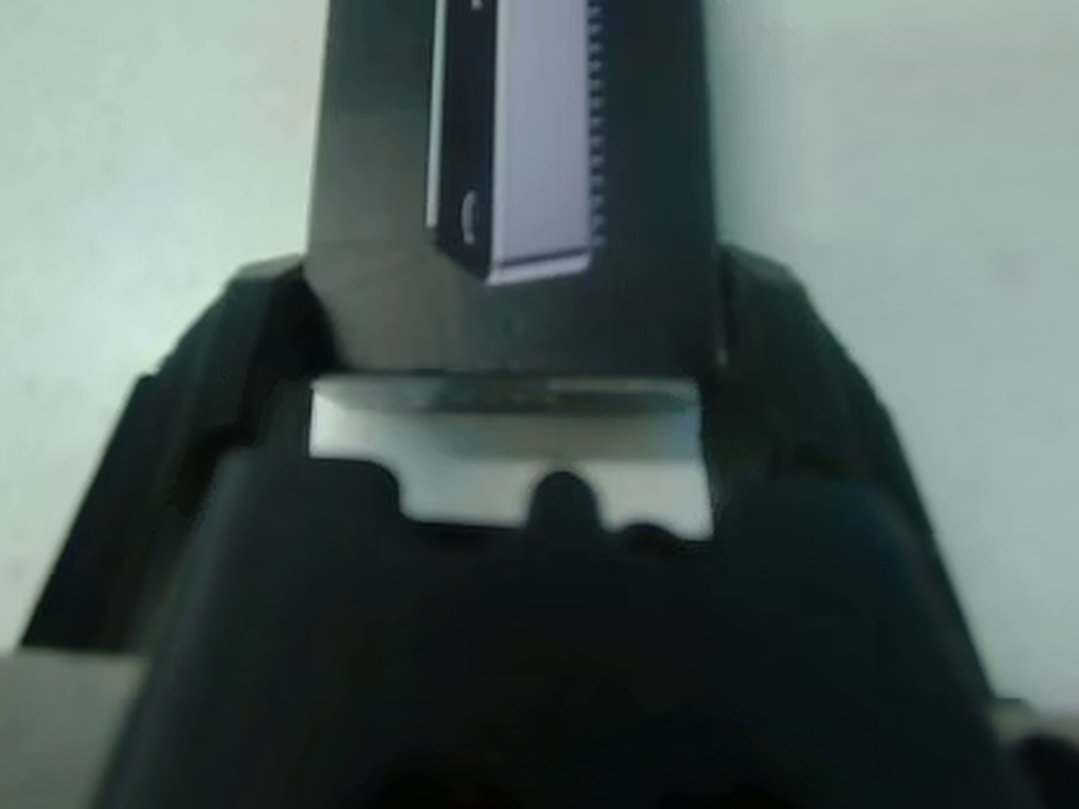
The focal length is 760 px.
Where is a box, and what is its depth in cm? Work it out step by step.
Location: (513, 248)
Endpoints: (326, 65), (702, 53)
Size in pixels = sqrt((702 - 326)**2 + (65 - 53)**2) = 376 px
True size ~ 5.5 cm
Distance = focal length * true size / size in pixels = 760 * 5.5 / 376 = 11.1 cm
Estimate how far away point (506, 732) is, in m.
0.042
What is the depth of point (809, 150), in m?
0.131
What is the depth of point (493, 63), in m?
0.110
